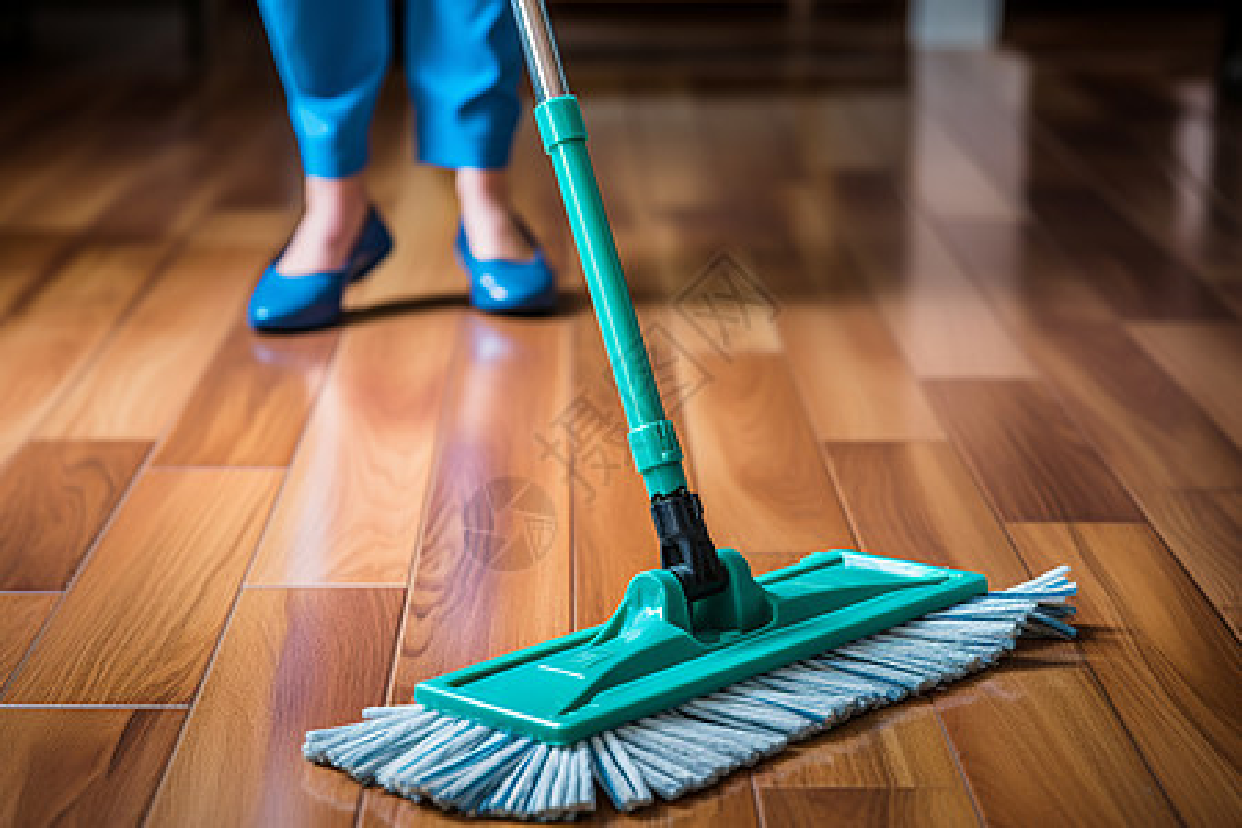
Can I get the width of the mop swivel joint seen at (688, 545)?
0.03m.
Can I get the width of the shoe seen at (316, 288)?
0.09m.
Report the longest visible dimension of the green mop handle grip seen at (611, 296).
0.27m.
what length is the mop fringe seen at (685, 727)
0.47m.
